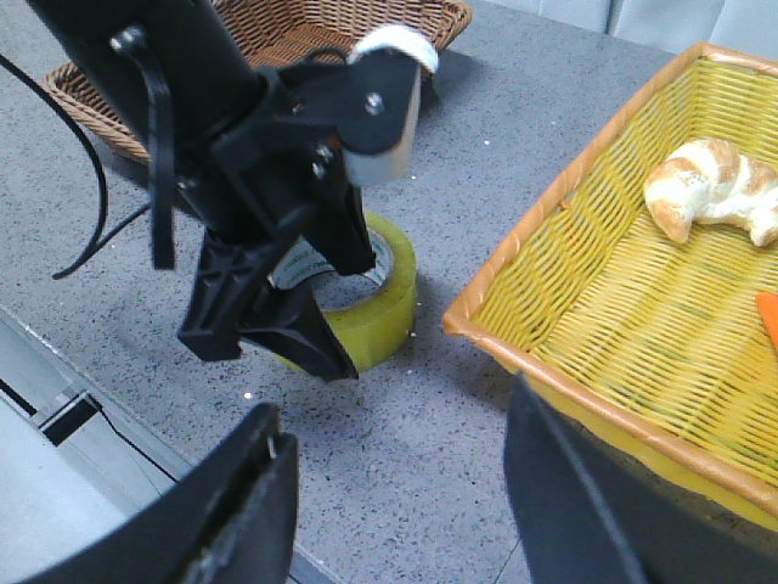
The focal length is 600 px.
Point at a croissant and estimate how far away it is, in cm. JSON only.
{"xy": [706, 183], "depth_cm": 42.4}
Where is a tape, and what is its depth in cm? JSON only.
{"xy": [373, 325], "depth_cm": 35.4}
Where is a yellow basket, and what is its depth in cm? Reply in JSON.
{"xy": [630, 327], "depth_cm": 38.6}
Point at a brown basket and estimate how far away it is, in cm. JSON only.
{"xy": [274, 31], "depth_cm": 65.7}
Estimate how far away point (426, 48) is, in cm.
24.9
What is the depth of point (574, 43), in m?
0.671
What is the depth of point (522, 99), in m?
0.597
